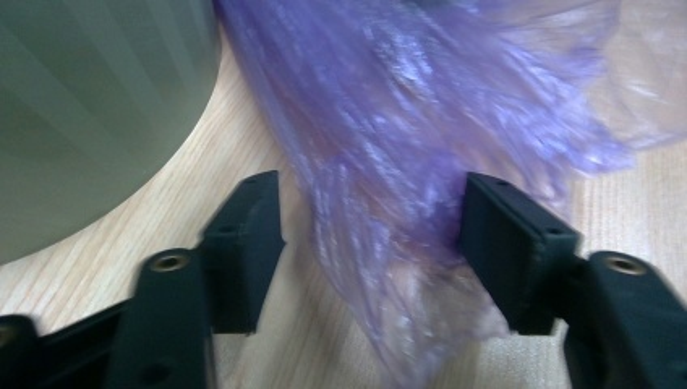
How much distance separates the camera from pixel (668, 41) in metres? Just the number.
0.136
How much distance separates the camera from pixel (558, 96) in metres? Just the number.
0.117
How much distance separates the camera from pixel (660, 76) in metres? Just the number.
0.126
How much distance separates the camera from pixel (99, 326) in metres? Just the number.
0.056
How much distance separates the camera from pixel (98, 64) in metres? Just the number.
0.082
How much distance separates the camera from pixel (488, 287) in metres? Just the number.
0.084
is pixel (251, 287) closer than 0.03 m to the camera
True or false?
False
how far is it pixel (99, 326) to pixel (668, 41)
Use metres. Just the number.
0.201
